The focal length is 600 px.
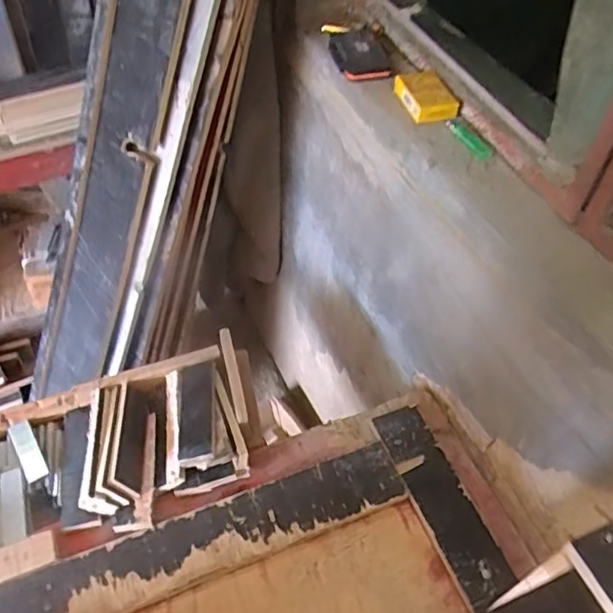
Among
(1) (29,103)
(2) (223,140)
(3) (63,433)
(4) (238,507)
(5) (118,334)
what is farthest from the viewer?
(1) (29,103)

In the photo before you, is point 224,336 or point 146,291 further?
point 146,291

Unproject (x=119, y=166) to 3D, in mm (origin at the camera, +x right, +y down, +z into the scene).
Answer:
(-303, -228, 968)

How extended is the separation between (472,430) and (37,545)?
0.595 metres

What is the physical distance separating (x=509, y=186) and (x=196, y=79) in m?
0.471

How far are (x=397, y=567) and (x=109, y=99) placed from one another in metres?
0.813

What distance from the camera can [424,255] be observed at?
0.804 metres

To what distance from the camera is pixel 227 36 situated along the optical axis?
0.854 m

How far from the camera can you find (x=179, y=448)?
2.633 ft

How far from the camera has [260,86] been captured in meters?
1.157

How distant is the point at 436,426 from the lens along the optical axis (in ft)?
3.013

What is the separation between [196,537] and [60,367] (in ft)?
2.008

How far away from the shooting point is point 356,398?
130.3 cm

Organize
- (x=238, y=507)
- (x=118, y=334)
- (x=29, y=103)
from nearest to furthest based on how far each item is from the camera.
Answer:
(x=238, y=507) → (x=118, y=334) → (x=29, y=103)

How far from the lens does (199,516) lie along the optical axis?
2.567 ft

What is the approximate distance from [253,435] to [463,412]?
30.2 cm

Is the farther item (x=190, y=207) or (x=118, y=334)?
(x=118, y=334)

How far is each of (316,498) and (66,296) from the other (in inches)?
25.94

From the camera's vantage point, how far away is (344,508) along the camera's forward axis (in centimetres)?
79.6

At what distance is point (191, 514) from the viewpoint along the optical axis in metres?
0.783

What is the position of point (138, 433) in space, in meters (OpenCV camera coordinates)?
(-0.250, 0.189, 0.887)

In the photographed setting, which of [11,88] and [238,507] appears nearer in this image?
[238,507]

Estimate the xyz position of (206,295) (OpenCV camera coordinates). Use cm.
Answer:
(-27.6, -3.0, 165.1)
